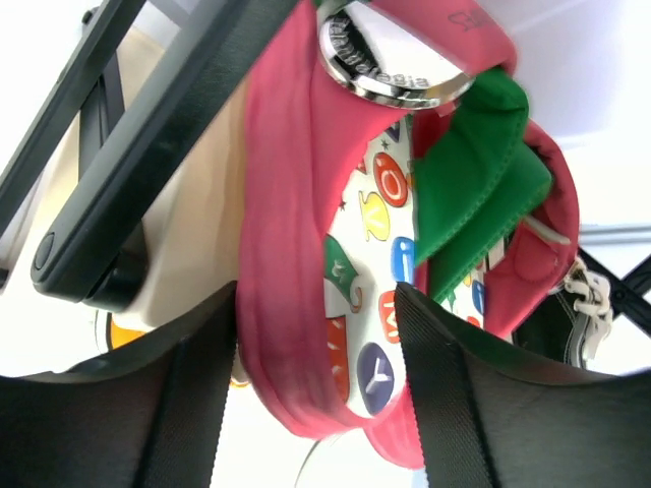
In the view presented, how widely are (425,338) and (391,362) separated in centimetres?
4.9

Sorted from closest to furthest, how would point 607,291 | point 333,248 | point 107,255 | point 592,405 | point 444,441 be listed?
point 592,405 → point 444,441 → point 107,255 → point 333,248 → point 607,291

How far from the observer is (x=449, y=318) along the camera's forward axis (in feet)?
0.354

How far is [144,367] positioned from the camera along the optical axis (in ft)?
0.243

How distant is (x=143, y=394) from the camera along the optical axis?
0.229 ft

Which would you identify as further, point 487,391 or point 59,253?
point 59,253

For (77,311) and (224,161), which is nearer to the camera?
(224,161)

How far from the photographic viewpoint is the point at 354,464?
19.42 inches

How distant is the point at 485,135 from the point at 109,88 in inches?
7.65

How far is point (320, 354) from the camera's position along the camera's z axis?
13.0 cm

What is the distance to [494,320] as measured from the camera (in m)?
0.210

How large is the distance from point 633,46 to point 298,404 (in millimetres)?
447

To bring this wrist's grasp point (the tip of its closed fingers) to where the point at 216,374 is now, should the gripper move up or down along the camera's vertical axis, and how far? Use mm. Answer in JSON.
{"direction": "down", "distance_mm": 19}

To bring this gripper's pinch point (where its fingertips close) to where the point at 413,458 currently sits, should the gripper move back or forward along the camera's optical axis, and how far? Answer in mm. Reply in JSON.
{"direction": "forward", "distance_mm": 27}

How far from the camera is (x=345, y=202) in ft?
0.485

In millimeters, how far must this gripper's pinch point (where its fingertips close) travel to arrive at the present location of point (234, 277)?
32

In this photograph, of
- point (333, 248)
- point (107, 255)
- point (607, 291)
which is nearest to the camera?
point (107, 255)

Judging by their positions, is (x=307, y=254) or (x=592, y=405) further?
(x=307, y=254)

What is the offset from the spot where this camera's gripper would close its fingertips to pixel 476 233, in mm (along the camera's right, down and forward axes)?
(72, -24, 34)

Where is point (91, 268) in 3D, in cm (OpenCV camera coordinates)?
(-7.0, 0.7, 11.7)

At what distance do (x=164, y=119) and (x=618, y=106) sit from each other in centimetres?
50.7

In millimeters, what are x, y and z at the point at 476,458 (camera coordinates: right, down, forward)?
(29, 41, 77)

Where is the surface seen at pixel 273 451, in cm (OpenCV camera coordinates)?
(-6.1, 23.6, 45.6)

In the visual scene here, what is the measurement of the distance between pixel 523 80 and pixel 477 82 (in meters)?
0.303

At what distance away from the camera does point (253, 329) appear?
0.133m

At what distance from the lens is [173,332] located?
97 mm

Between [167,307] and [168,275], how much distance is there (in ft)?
0.035
